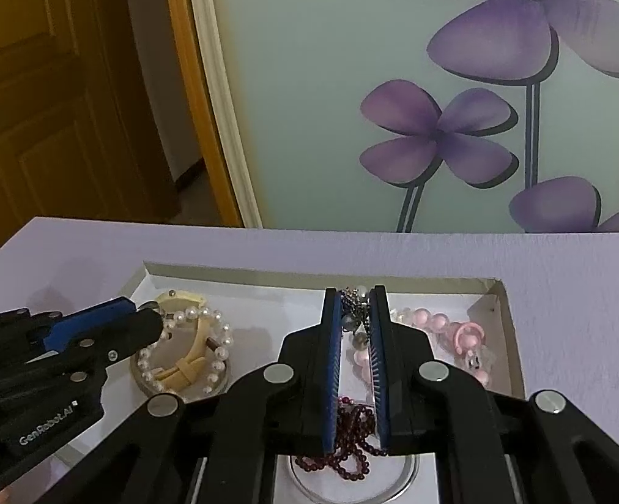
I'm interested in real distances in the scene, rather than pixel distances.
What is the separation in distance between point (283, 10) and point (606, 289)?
588 millimetres

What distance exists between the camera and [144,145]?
5.620 ft

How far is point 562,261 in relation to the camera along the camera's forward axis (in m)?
0.262

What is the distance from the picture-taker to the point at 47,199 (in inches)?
46.89

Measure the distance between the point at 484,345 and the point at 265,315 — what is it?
0.157 metres

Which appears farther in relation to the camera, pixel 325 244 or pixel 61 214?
pixel 61 214

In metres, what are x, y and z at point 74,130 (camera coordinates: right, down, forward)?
(-0.982, -0.452, 1.275)

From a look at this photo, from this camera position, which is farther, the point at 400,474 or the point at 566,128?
the point at 566,128

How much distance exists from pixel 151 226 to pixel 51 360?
329 millimetres

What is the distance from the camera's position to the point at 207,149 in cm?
70.5

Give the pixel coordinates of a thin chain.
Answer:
[356,315]

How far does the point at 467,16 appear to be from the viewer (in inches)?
17.63

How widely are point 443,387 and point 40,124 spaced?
61.13 inches

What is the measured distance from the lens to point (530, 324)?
0.226 metres

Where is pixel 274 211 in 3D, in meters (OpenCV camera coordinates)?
(-0.073, -0.084, 0.789)

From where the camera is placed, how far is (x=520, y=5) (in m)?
0.408

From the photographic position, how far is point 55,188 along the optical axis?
1.224 metres

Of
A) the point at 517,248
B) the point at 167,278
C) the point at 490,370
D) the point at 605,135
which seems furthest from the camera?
the point at 605,135
